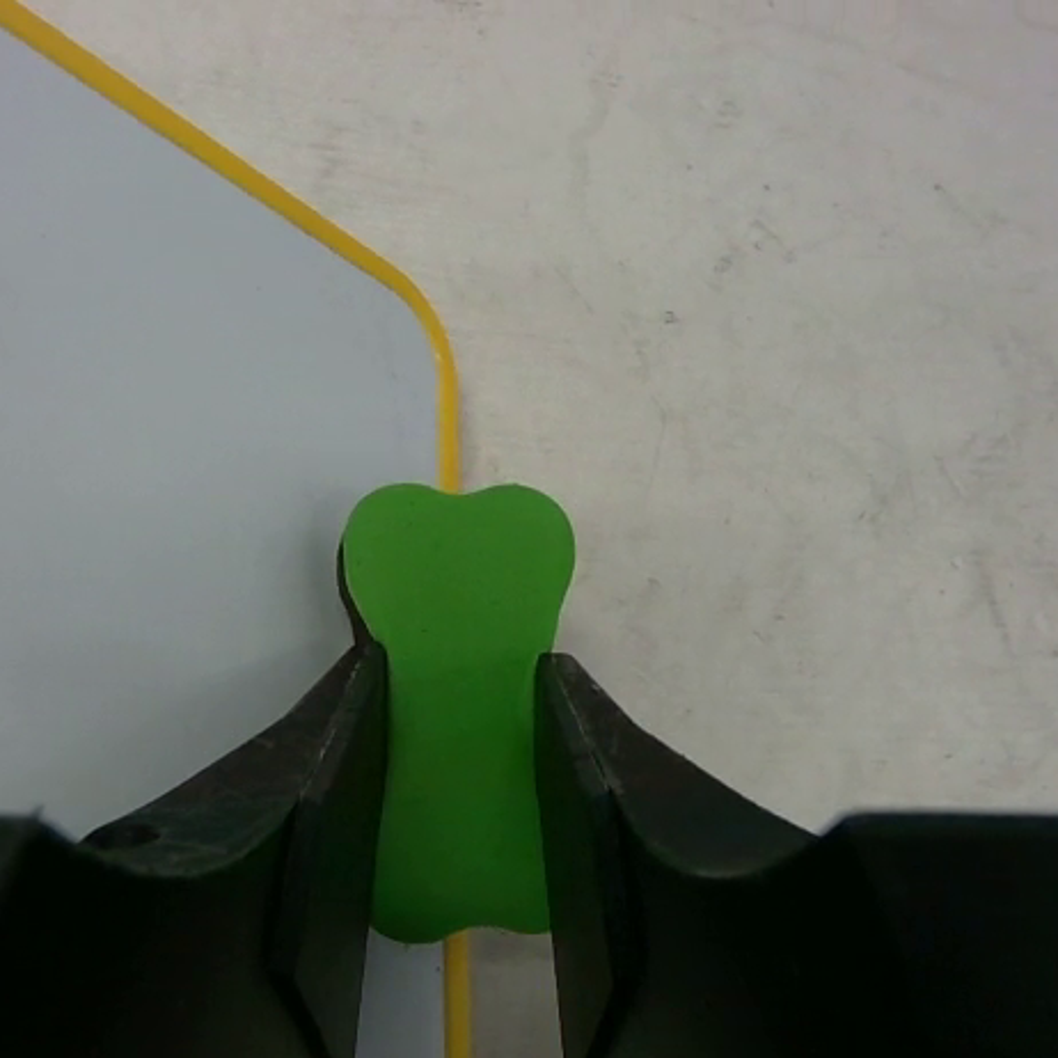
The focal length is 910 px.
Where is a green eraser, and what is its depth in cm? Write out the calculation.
Pixel: (454, 578)
Edge pixels: (458, 495), (458, 928)
Span in the image = 928 − 495 = 433 px
Real span ≈ 6.5 cm
Distance = focal length × real span ÷ span in the image = 910 × 6.5 ÷ 433 = 13.7 cm
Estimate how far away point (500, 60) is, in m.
0.267
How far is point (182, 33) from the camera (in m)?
0.255
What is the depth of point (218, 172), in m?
0.239
